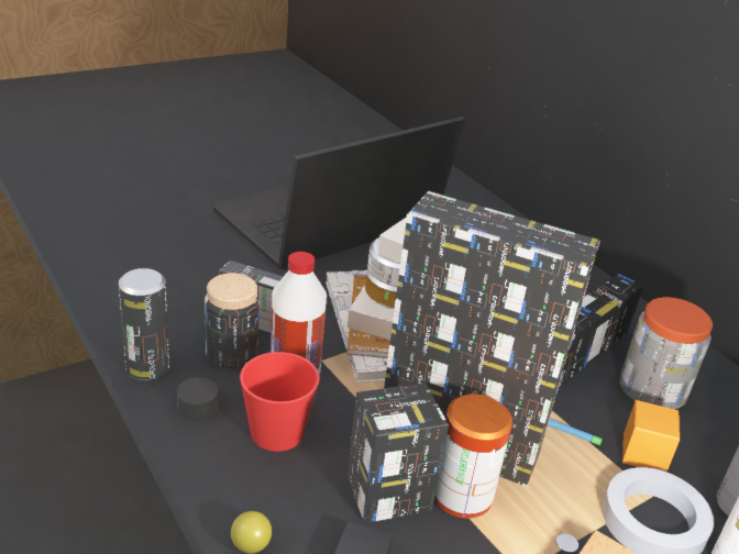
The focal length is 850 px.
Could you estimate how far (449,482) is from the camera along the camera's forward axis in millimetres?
878

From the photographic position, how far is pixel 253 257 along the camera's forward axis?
1.286 meters

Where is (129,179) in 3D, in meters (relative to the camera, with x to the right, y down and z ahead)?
(-0.412, -0.167, 1.455)

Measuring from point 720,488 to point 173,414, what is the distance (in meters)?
0.623

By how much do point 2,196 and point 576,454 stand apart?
1445 mm

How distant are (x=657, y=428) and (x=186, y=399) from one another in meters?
0.536

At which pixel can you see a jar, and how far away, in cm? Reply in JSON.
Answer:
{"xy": [665, 352], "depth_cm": 102.5}

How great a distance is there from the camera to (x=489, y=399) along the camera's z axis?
0.877 metres

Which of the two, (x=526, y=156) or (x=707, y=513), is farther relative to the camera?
(x=526, y=156)

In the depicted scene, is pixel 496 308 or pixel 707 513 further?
pixel 707 513

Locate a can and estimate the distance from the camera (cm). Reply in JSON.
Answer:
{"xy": [472, 455], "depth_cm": 84.6}

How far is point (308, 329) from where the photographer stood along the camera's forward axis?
100.8 centimetres

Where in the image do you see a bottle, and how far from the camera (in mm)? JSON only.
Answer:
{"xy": [299, 311], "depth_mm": 990}

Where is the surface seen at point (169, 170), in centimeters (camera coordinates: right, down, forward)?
(-35.2, -18.7, 149.5)

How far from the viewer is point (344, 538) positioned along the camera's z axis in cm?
83.1

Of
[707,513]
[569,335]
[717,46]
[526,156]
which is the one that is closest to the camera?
[569,335]

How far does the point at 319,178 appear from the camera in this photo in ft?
3.893

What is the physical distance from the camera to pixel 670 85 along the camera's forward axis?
1162mm

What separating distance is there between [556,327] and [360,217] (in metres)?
0.526

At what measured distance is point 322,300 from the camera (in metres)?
1.005
